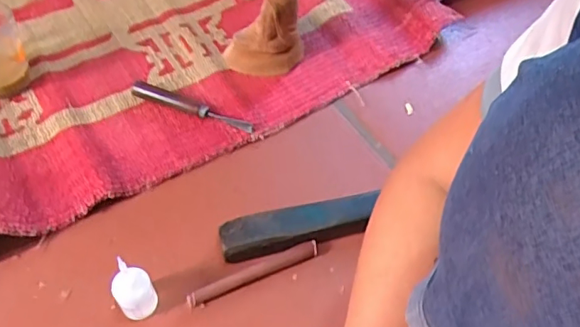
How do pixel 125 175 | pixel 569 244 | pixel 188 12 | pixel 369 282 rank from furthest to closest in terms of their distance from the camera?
pixel 188 12 → pixel 125 175 → pixel 369 282 → pixel 569 244

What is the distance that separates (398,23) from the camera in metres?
0.789

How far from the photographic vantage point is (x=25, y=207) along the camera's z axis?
0.588 m

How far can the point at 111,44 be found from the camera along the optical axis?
2.493 feet

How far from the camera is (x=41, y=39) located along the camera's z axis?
76.1 cm

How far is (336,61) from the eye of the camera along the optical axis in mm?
762

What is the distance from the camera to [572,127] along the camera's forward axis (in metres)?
0.139

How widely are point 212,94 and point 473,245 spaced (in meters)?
0.552

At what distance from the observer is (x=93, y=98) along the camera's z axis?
715 mm

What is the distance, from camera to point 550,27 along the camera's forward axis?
257mm

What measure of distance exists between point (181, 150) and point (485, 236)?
20.10 inches

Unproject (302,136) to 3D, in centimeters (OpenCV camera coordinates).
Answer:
(1.6, -3.5, 67.8)

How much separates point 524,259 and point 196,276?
450 millimetres

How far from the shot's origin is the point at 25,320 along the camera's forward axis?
525 millimetres

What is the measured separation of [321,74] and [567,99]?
2.016 feet

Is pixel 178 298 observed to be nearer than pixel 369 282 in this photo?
No

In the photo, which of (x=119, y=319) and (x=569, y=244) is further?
(x=119, y=319)

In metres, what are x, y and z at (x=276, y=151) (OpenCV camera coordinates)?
(-0.017, -0.015, 0.668)

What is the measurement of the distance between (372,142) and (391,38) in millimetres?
192

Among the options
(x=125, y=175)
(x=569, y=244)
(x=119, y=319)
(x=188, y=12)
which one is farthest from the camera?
(x=188, y=12)

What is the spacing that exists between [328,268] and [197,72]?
1.118 feet

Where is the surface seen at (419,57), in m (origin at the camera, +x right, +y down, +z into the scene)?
(0.189, -0.155, 0.769)

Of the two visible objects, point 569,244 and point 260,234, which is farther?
point 260,234
